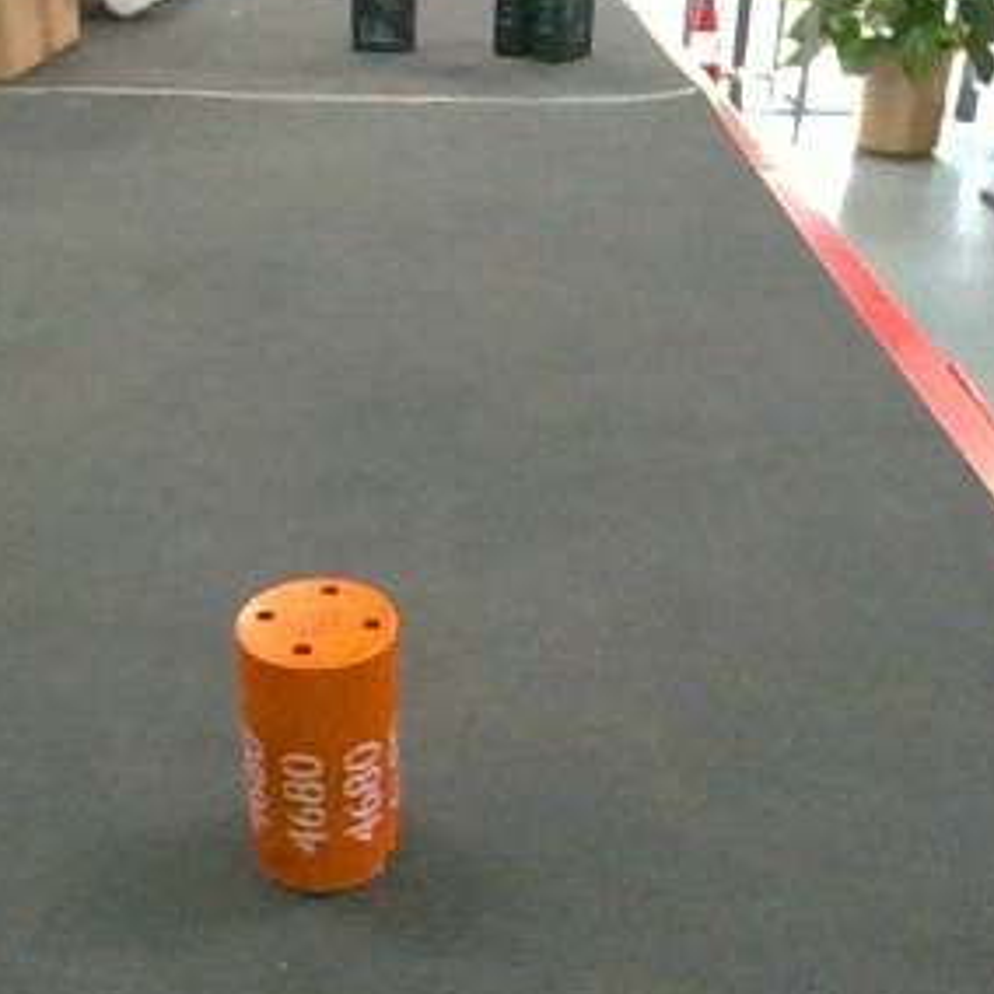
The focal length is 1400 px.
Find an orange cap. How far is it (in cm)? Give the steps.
Location: (320, 736)
Endpoints: (316, 575), (316, 894)
Apparent size = 894 - 575 = 319 px
True size ≈ 9.0 cm
Distance from the camera = focal length × true size / apparent size = 1400 × 9.0 / 319 = 39.5 cm
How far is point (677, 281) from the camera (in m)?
0.91
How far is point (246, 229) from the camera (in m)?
1.00
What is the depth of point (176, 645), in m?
0.52
